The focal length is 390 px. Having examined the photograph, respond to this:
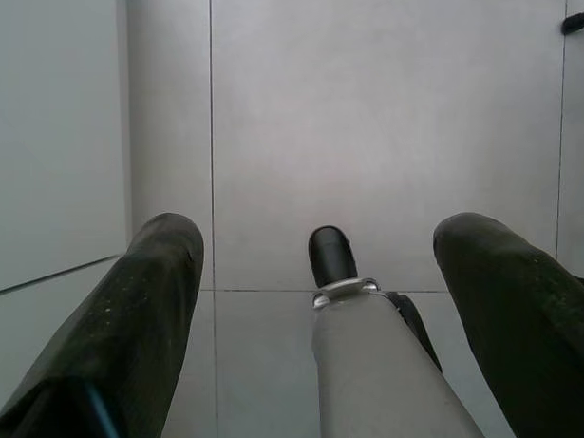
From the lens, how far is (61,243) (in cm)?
46.4

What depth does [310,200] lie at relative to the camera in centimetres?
64.3

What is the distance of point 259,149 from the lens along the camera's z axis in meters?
0.641

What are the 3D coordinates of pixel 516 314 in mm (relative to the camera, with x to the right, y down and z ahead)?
(40, 17, 69)

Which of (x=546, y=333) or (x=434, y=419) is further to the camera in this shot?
(x=434, y=419)

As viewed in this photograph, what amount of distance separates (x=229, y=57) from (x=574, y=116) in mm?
572

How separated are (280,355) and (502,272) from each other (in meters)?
0.629

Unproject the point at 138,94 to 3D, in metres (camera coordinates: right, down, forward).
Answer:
(-0.256, -0.208, 0.644)

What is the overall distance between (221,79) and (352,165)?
259 mm

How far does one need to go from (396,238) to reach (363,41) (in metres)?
0.326

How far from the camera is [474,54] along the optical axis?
2.025ft

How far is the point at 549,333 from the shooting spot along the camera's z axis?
2.45 inches

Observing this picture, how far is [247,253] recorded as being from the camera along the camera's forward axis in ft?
2.144

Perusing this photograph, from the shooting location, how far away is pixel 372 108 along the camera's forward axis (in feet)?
2.055

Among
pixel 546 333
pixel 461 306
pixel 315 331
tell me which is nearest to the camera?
pixel 546 333

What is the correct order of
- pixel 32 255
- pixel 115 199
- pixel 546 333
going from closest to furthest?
1. pixel 546 333
2. pixel 32 255
3. pixel 115 199

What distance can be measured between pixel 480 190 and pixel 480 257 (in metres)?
0.615

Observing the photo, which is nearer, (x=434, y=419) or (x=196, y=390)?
(x=434, y=419)

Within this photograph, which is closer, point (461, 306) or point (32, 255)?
point (461, 306)

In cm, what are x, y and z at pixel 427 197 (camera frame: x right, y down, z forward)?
(22.3, -3.6, 63.4)

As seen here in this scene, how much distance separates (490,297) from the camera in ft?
0.253

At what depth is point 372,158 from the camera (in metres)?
0.633

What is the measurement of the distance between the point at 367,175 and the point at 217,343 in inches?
14.95
